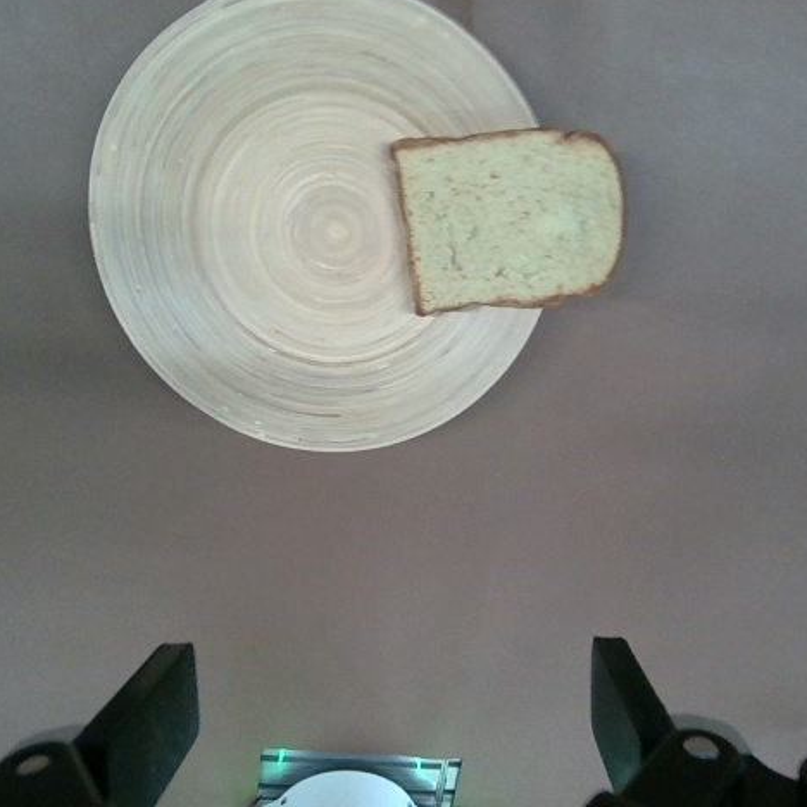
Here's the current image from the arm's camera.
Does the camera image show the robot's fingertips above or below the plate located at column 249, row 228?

below

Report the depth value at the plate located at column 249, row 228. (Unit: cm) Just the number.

45.9

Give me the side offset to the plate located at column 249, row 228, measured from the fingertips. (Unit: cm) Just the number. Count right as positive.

-12.2

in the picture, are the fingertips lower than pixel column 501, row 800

no

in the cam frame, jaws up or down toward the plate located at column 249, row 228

up

